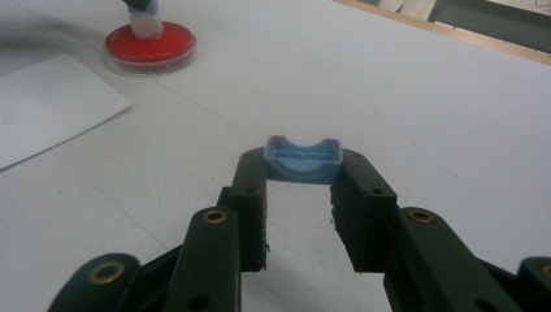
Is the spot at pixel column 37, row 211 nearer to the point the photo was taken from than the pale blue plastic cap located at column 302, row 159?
no

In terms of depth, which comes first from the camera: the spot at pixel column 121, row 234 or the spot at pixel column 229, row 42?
The nearer one is the spot at pixel column 121, row 234.

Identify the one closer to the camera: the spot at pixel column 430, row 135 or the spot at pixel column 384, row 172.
The spot at pixel column 384, row 172 is closest.

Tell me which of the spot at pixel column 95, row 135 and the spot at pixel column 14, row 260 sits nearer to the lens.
The spot at pixel column 14, row 260 is nearer.

